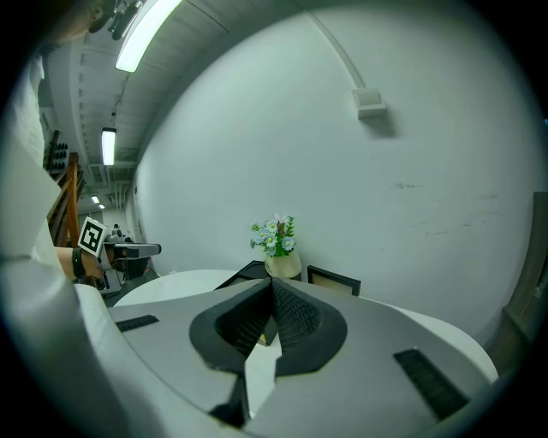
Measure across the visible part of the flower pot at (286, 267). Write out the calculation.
Real size ≈ 10.4 cm
Edge pixels: (266, 269), (300, 262)
Size in pixels = √((300 - 266)² + (269 - 262)²) = 35 px
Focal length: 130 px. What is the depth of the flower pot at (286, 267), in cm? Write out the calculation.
Depth = focal length · real size / size in pixels = 130 · 10.4 / 35 = 38.6 cm
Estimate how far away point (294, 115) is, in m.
0.39
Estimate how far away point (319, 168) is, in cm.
38.9
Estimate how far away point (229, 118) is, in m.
0.53
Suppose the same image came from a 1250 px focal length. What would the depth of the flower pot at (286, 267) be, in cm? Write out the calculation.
Depth = focal length · real size / size in pixels = 1250 · 10.4 / 35 = 371.4 cm
